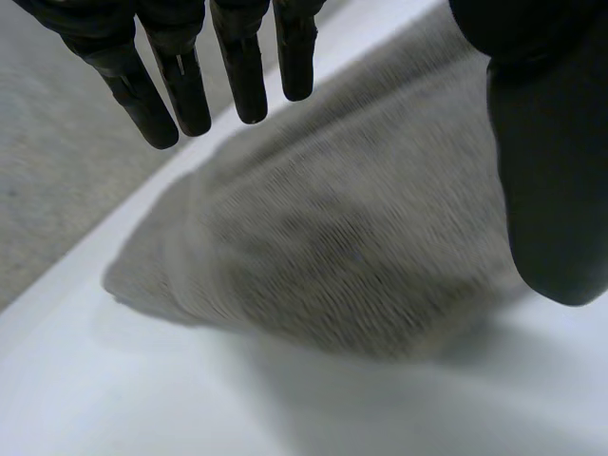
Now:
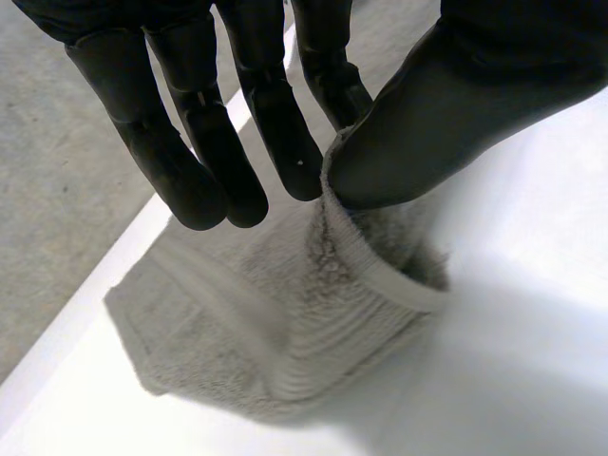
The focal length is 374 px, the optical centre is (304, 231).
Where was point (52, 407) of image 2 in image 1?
out of view
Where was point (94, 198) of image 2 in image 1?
[45, 206]
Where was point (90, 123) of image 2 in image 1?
[53, 125]
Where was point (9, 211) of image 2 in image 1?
out of view
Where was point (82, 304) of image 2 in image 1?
[6, 326]
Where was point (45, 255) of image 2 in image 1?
out of view
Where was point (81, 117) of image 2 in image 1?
[43, 118]
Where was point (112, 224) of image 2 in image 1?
[62, 237]
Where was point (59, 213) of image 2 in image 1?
[0, 219]
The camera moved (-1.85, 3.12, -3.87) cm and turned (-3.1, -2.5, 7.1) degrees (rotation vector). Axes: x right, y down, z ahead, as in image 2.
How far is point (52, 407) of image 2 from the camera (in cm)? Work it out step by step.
Same point in image 1: out of view, so can't triangulate
Depth by eye ≈ 35.0 cm
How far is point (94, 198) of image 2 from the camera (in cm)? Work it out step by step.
Same point in image 1: (45, 206)
Lens distortion: small
Without the rotation = (45, 206) rotated by (3.1, 2.5, -7.1) degrees = (65, 217)
Parallax in x = 65 − 94 = -29 px
Pixels from centre = 65 − 304 = -239 px
Depth = (focal length × move right − pixels from centre × move ahead) ÷ parallax = (374 × (-1.85) − (-239) × (-3.87)) ÷ (-29) = (-691.9 − 924.93) ÷ (-29) = -1616.83 ÷ (-29) = 55.8 cm
